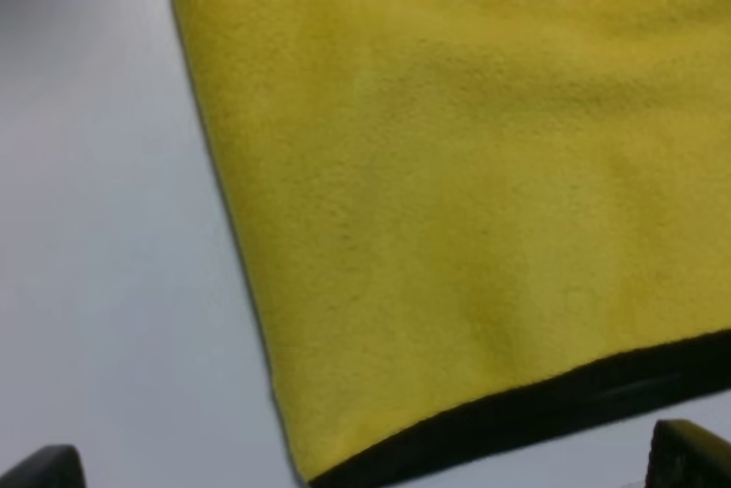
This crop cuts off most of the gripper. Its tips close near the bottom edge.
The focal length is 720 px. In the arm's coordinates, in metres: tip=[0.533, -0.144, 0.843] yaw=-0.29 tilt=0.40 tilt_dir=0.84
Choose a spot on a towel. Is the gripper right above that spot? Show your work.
Towel: pixel (484, 192)
Where the gripper would land: (312, 390)
Gap right in the image ≈ 0.054 m
Gap up in the image ≈ 0.058 m
Image right, in the arm's axes = (cos(yaw), sin(yaw)) = (cos(-0.29), sin(-0.29)) = (0.958, -0.286)
Image up, in the arm's axes = (-sin(yaw), cos(yaw)) = (0.286, 0.958)
Move = gap right × image right + gap up × image up = 0.054 × (0.958, -0.286) + 0.058 × (0.286, 0.958) = (0.068, 0.040) m
New position = tip + move = (0.533, -0.144) + (0.068, 0.040) = (0.601, -0.104) m
Length of the move = √(0.068² + 0.040²) = 0.079 m
Lined up (within 0.02 m)? 0.079 ≥ 0.02, so no
